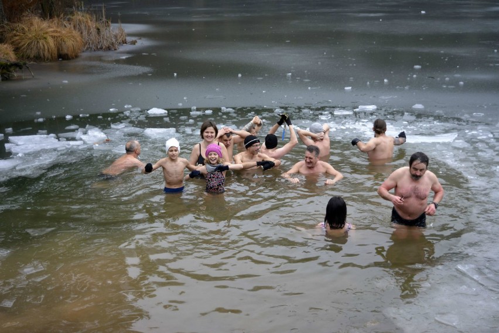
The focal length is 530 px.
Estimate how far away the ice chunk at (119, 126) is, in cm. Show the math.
Edges: (110, 125), (125, 126)
Real size: about 32.1 cm
Apparent size = sqrt((125 - 110)^2 + (126 - 125)^2) = 15 px
Distance from the camera = focal length * real size / apparent size = 530 * 32.1 / 15 = 1134.2 cm
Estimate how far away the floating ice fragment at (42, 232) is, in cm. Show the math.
Edges: (25, 229), (55, 228)
Real size: about 40.8 cm
Apparent size = sqrt((55 - 25)^2 + (229 - 228)^2) = 30 px
Distance from the camera = focal length * real size / apparent size = 530 * 40.8 / 30 = 720.8 cm
